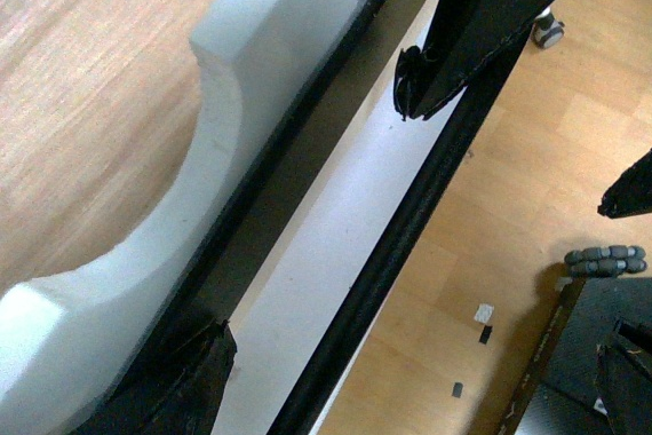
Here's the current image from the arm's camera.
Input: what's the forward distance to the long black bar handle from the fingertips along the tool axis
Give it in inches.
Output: 0.2 in
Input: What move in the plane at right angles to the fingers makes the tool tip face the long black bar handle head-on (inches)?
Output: Left 0.2 in / up 0.3 in
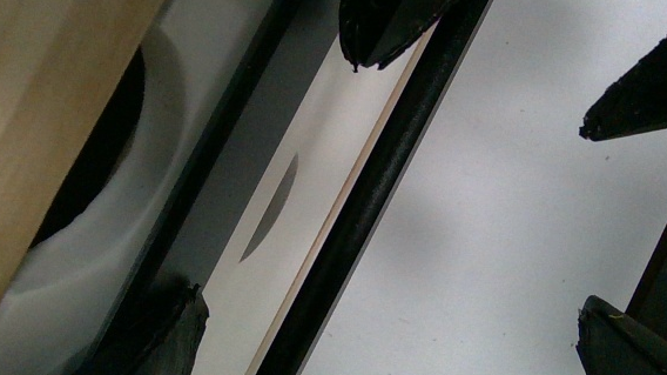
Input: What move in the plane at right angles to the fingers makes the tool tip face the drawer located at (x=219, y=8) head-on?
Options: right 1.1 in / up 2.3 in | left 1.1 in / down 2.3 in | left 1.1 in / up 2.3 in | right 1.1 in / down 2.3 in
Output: left 1.1 in / up 2.3 in
